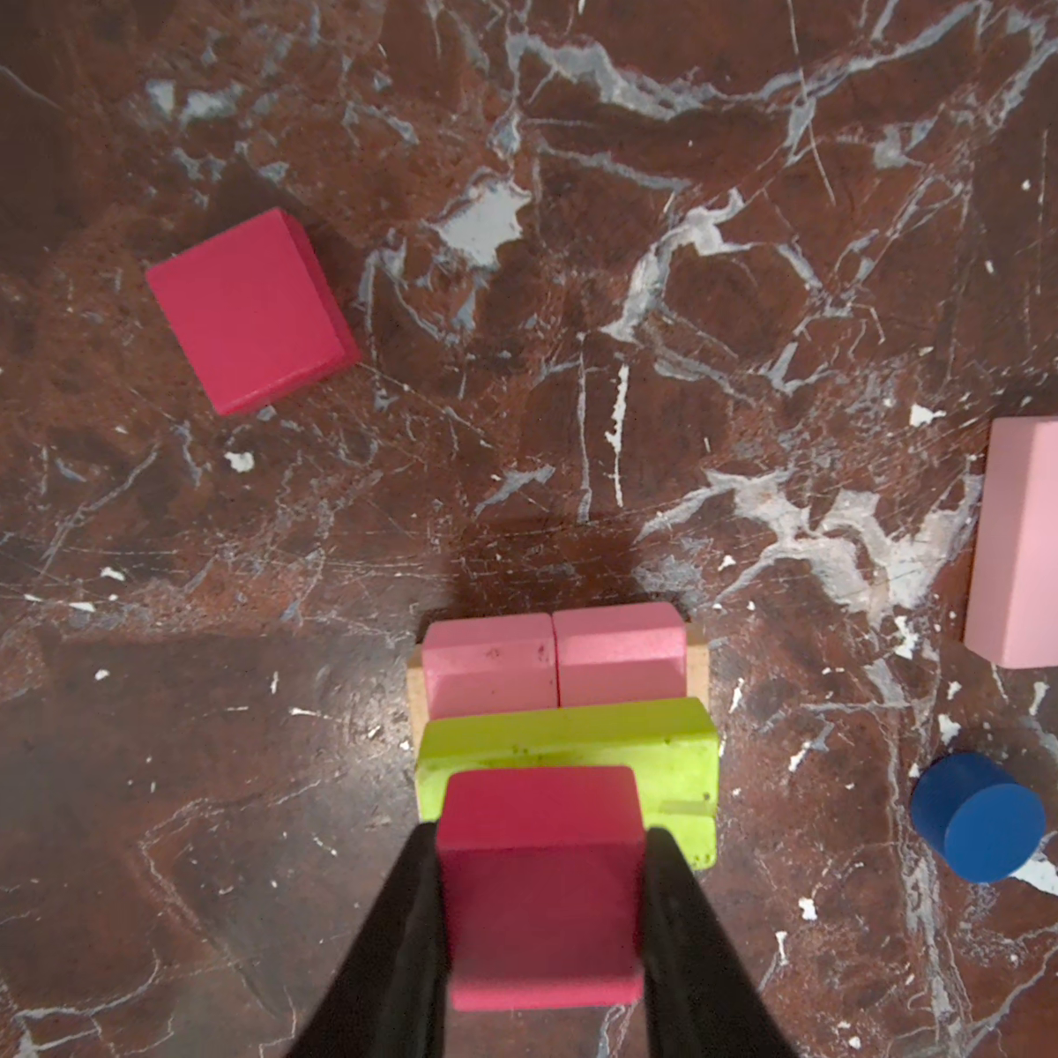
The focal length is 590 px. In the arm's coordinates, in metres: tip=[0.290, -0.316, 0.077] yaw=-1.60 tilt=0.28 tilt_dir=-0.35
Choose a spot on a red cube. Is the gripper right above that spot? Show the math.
Red cube: at (540, 906)
Spot straight below the gripper: (552, 871)
Offset right in the image ~ -0.003 m
Offset up in the image ~ 0.002 m
Image right, in the arm's axes = (cos(yaw), sin(yaw)) = (cos(-1.60), sin(-1.60)) = (-0.029, -1.000)
Image up, in the arm's axes = (-sin(yaw), cos(yaw)) = (1.000, -0.029)
Move = offset right * image right + offset up * image up = -0.003 * (-0.029, -1.000) + 0.002 * (1.000, -0.029) = (0.002, 0.003) m
Target = tip + move = (0.290, -0.316) + (0.002, 0.003) = (0.292, -0.313) m
Distance to move = sqrt(0.002**2 + 0.003**2) = 0.004 m
Lined up (within 0.02 m)? 0.004 < 0.02, so yes
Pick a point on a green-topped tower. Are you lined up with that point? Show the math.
Green-topped tower: at (566, 741)
Spot straight below the gripper: (552, 871)
Offset right in the image ~ 0.005 m
Offset up in the image ~ 0.006 m
Image right, in the arm's axes = (cos(yaw), sin(yaw)) = (cos(-1.60), sin(-1.60)) = (-0.029, -1.000)
Image up, in the arm's axes = (-sin(yaw), cos(yaw)) = (1.000, -0.029)
Move = offset right * image right + offset up * image up = 0.005 * (-0.029, -1.000) + 0.006 * (1.000, -0.029) = (0.006, -0.005) m
Target = tip + move = (0.290, -0.316) + (0.006, -0.005) = (0.296, -0.321) m
Distance to move = sqrt(0.006**2 + (-0.005)**2) = 0.008 m
Lined up (within 0.02 m)? 0.008 < 0.02, so yes
